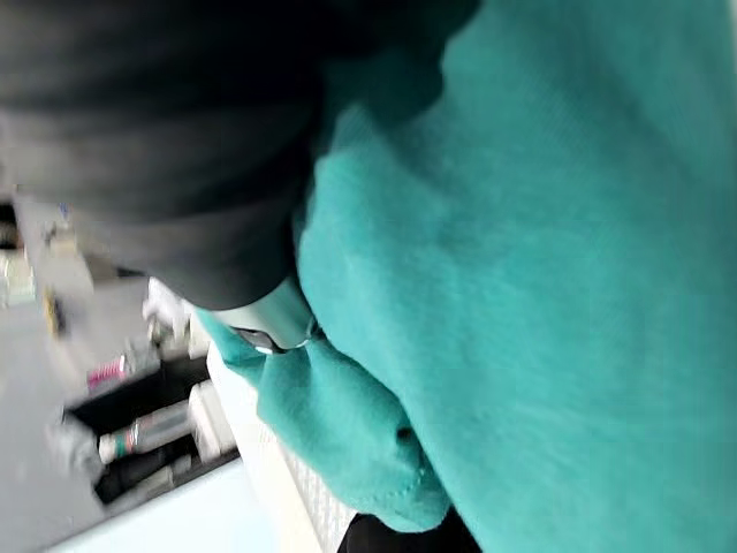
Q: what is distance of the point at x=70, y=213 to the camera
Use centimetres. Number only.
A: 5.8
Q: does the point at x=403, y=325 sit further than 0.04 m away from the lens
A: yes
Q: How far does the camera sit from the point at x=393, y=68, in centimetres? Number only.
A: 5.2
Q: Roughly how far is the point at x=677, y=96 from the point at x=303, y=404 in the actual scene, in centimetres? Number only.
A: 9.8
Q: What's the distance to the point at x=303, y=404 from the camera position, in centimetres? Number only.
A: 9.9
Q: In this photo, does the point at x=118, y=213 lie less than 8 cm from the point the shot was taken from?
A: yes
